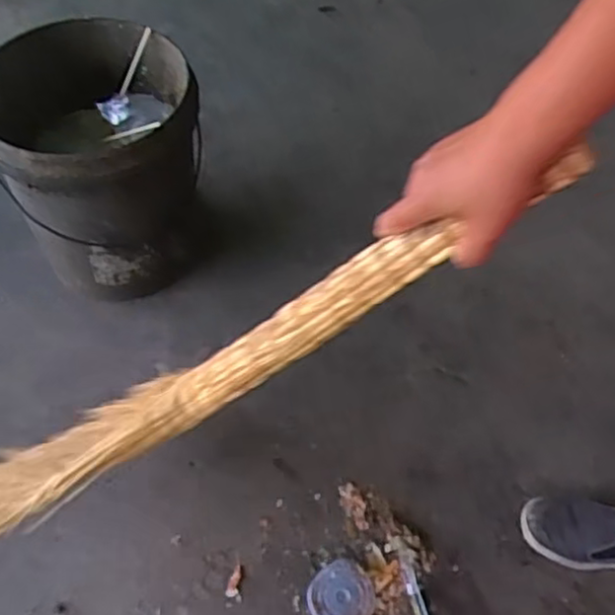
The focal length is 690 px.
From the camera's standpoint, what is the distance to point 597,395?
46.83 inches

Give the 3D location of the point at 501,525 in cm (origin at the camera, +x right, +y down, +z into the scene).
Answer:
(29.0, 32.2, 104.4)

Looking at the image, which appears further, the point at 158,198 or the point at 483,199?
the point at 158,198

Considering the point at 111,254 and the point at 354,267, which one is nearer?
the point at 354,267

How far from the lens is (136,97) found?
1036 mm

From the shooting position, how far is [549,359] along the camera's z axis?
121.7cm

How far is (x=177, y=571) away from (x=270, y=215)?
0.62 m

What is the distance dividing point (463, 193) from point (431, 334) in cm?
76.5

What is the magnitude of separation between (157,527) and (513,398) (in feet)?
2.00

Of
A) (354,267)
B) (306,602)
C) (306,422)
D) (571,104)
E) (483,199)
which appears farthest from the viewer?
(306,422)

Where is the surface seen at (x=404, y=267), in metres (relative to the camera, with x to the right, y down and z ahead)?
(0.074, -0.031, 0.520)

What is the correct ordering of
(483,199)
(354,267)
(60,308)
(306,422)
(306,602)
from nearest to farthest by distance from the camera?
(483,199)
(354,267)
(306,602)
(306,422)
(60,308)

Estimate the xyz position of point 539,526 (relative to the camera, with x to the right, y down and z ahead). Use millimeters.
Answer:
(329, 309, 994)

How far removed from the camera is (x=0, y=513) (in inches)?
28.09

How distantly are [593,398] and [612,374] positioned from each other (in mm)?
64

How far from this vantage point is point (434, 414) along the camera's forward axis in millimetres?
1137

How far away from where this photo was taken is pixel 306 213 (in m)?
1.30

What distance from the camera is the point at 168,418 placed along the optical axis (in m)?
0.69

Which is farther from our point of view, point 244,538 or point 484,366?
point 484,366

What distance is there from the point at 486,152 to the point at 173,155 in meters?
0.71

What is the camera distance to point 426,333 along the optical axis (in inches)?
47.05

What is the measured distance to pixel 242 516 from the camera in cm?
102.8

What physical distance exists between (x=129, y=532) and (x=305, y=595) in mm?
262
